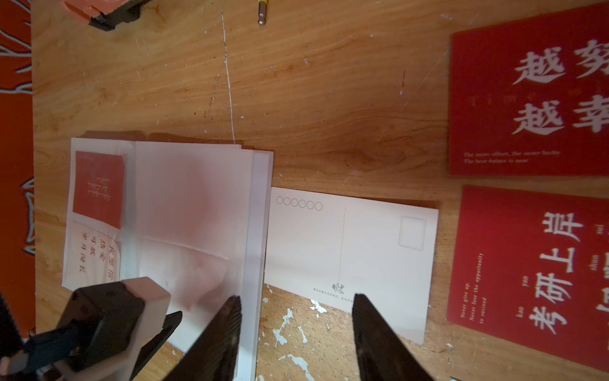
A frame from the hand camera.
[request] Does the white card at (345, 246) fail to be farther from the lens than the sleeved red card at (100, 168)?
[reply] yes
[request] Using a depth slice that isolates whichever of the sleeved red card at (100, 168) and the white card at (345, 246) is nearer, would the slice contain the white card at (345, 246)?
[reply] yes
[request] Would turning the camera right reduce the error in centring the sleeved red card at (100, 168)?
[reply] no
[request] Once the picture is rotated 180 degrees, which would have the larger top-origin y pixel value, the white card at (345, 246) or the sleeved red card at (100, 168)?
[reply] the sleeved red card
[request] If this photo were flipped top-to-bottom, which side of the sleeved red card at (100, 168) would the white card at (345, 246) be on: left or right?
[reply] right
